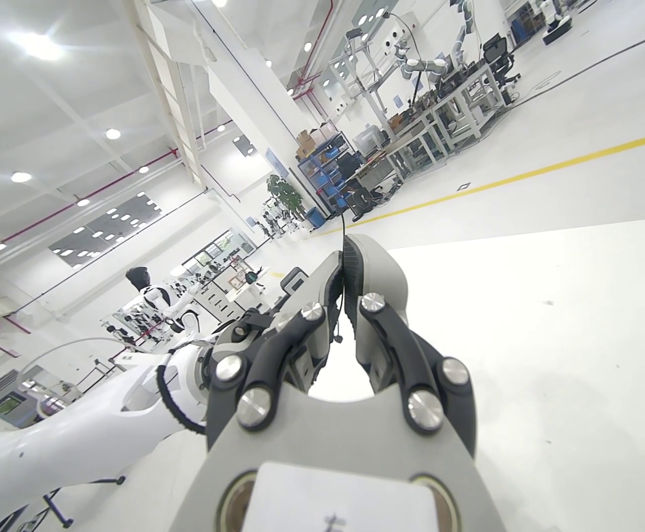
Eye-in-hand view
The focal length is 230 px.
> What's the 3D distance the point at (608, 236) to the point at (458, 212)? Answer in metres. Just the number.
2.00
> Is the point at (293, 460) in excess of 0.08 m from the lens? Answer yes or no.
No.
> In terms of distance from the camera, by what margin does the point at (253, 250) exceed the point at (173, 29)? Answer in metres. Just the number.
3.95
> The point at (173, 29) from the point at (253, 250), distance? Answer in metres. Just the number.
4.96
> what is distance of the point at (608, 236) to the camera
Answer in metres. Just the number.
0.33
